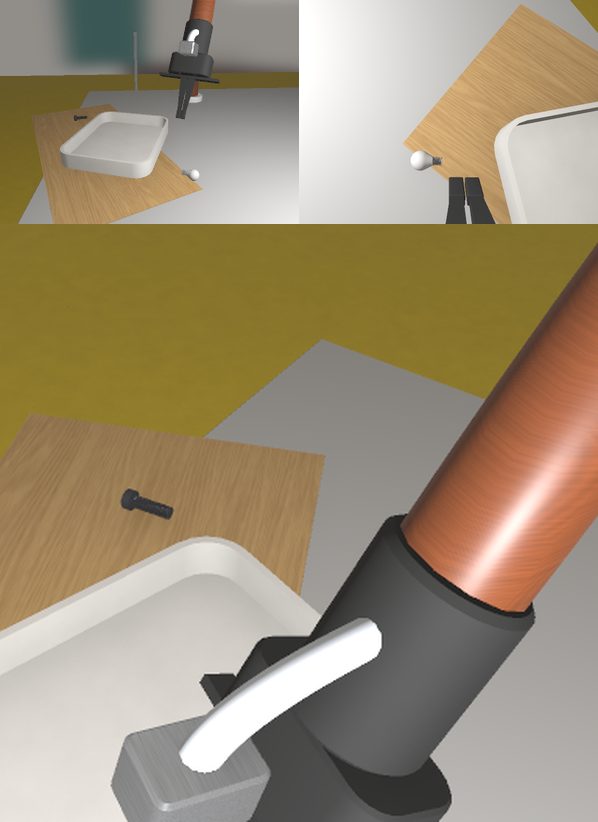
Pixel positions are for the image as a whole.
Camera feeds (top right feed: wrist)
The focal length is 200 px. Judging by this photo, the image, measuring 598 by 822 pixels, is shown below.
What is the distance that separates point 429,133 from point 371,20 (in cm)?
20.8

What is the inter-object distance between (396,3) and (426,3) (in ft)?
0.16

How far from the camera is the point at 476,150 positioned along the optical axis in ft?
0.87

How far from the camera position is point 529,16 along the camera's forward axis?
1.062ft

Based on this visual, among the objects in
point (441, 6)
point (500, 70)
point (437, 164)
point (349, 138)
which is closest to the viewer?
point (437, 164)

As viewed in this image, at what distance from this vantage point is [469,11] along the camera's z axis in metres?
0.33

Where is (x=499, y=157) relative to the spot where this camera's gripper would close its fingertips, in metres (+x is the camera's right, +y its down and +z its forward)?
(0.054, 0.013, 0.121)

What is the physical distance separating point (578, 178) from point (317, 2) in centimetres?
47.4

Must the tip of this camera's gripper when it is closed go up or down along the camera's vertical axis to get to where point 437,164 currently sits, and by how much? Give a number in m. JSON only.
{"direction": "down", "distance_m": 0.020}

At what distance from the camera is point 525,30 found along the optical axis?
0.32 metres

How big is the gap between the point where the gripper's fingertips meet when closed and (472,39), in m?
0.24

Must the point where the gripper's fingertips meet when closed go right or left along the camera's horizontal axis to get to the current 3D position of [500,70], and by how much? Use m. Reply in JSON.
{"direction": "right", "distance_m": 0.068}

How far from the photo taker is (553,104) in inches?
11.22

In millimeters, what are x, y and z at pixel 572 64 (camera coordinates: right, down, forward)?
(189, -73, 302)

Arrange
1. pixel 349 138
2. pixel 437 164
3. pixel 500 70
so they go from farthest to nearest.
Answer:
1. pixel 500 70
2. pixel 349 138
3. pixel 437 164

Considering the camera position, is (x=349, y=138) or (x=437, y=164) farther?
(x=349, y=138)

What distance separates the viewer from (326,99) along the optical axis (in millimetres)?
282

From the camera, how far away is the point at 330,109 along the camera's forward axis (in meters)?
0.28

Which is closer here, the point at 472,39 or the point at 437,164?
the point at 437,164

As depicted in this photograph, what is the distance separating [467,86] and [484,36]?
0.300 ft

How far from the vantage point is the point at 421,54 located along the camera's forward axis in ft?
1.00

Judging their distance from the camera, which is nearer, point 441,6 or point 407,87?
point 407,87

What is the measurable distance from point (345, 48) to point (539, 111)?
0.31m

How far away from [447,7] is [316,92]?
0.24 m

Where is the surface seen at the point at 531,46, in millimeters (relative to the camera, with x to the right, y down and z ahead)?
(130, -103, 309)

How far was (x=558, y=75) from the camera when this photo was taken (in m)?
0.30

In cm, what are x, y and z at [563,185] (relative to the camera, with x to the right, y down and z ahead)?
(14.8, 9.5, 25.4)
